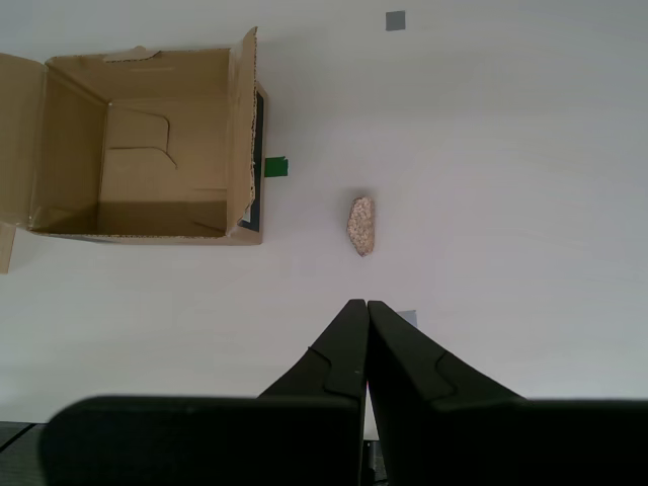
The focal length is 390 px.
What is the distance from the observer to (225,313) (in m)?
0.501

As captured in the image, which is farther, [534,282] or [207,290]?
[207,290]

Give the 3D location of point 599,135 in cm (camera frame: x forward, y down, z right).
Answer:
(45.9, -13.3, 32.0)

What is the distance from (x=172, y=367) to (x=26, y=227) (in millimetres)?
234

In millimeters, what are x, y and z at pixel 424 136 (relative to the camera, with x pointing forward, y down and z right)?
(488, -138, 117)

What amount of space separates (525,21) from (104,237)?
0.570 m

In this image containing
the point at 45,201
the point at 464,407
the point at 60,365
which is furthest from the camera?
the point at 60,365

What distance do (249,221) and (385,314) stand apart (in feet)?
1.240

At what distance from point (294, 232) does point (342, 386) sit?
0.444 metres

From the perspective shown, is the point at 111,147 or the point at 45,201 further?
the point at 111,147

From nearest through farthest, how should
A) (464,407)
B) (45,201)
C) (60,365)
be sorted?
(464,407) < (45,201) < (60,365)

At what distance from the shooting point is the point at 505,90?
47.9cm

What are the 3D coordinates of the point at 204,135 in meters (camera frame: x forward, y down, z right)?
(0.518, -0.149, -0.170)

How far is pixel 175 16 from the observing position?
0.544m

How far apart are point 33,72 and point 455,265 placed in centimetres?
53.6

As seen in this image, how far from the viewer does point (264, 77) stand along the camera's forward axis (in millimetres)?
526

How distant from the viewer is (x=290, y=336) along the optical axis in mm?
486

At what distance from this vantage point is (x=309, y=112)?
0.513 m

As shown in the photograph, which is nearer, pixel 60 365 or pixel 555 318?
pixel 555 318

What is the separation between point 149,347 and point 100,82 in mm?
348

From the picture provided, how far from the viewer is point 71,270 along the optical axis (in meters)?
0.539

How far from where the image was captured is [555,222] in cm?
45.6

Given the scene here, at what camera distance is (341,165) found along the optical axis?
49.9 cm
